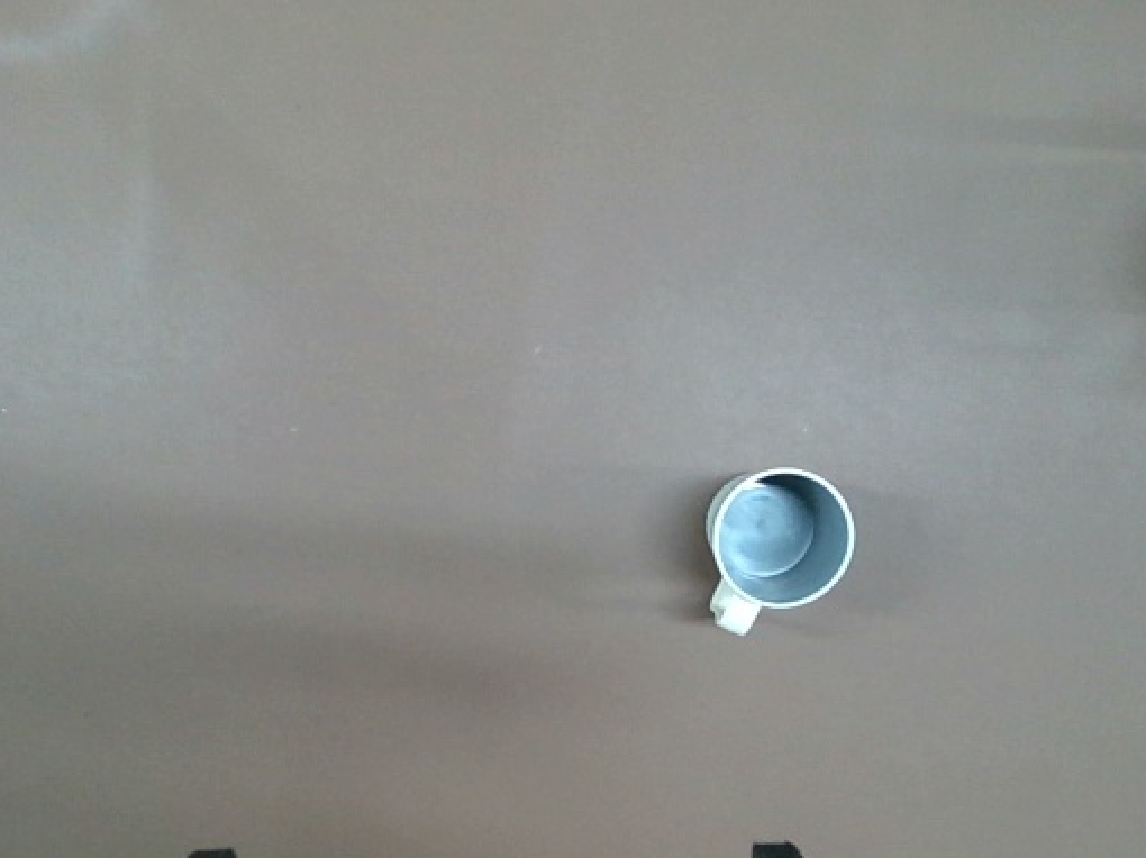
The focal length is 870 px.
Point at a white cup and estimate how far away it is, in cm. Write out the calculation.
Position in the image: (778, 522)
Opposite edges: (740, 477), (801, 604)
Size in pixels = √((801 - 740)² + (604 - 477)²) = 141 px
Actual size ≈ 9.2 cm
Depth = focal length · actual size / size in pixels = 870 · 9.2 / 141 = 56.8 cm
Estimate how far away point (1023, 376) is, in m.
0.570
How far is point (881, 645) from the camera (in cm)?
59.9
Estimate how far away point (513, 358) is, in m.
0.606
